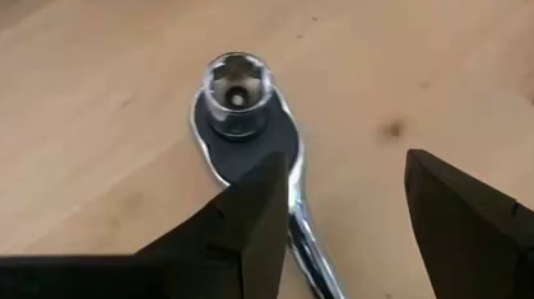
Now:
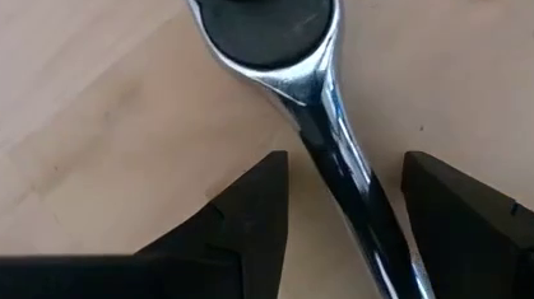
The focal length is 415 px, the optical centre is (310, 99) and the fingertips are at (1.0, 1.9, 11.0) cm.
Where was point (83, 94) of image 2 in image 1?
[93, 203]
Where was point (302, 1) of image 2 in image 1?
[278, 142]
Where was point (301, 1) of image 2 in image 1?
[277, 142]
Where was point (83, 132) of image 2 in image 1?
[92, 232]
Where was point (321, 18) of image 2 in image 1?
[290, 152]
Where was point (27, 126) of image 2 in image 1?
[42, 228]
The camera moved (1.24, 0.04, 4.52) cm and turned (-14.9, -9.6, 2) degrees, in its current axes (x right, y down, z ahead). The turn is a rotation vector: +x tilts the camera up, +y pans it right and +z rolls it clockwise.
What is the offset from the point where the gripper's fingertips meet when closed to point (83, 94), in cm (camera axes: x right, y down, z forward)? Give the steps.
Same point in image 1: (93, 203)
Lens distortion: small
Without the rotation = (93, 203) rotated by (14.9, 9.6, -2) degrees = (182, 95)
Shift in x = 182 − 83 = 99 px
Pixels from centre = 182 − 310 = -128 px
Depth = (focal length × move right − pixels from centre × move ahead) / shift = (415 × 1.24 − (-128) × 4.52) / 99 = (514.6 − (-578.56)) / 99 = 1093.16 / 99 = 11.0 cm
Right of the camera = (x − centre x) × depth / focal length = (83 − 310) × 11.0 / 415 = -6.0 cm
Down from the camera = (y − centre y) × depth / focal length = (94 − 99) × 11.0 / 415 = -0.1 cm
From the fingertips = (right, down, depth) − fingertips = (-6.0, -0.1, 11.0) − (1.0, 1.9, 11.0) = (-7.0, -2.0, 0.0) cm
Would the fingertips close on that exact spot? no
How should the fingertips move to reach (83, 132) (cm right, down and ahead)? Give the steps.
Same point in image 1: (92, 232)
Lens distortion: small
Without the rotation = (92, 232) rotated by (14.9, 9.6, -2) degrees = (185, 120)
Shift in x = 185 − 83 = 102 px
Pixels from centre = 185 − 310 = -125 px
Depth = (focal length × move right − pixels from centre × move ahead) / shift = (415 × 1.24 − (-125) × 4.52) / 102 = (514.6 − (-565)) / 102 = 1079.6 / 102 = 10.6 cm
Right of the camera = (x − centre x) × depth / focal length = (83 − 310) × 10.6 / 415 = -5.8 cm
Down from the camera = (y − centre y) × depth / focal length = (132 − 99) × 10.6 / 415 = 0.8 cm
From the fingertips = (right, down, depth) − fingertips = (-5.8, 0.8, 10.6) − (1.0, 1.9, 11.0) = (-6.8, -1.1, -0.4) cm
Would the fingertips close on that exact spot? no
